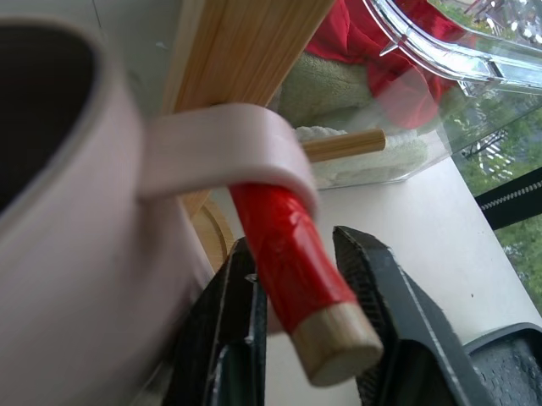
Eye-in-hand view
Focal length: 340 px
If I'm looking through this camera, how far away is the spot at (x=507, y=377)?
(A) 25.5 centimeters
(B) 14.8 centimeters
(A) 25.5 centimeters
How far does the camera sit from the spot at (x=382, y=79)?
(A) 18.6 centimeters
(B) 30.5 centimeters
(A) 18.6 centimeters
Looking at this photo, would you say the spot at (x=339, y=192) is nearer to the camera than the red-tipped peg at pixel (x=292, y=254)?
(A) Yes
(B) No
(B) No
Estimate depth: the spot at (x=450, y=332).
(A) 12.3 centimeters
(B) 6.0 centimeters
(B) 6.0 centimeters
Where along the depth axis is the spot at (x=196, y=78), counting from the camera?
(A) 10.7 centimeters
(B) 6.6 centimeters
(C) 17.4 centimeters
(B) 6.6 centimeters
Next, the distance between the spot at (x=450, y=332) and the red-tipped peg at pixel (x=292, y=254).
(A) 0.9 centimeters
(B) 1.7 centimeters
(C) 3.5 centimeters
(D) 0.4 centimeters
(C) 3.5 centimeters
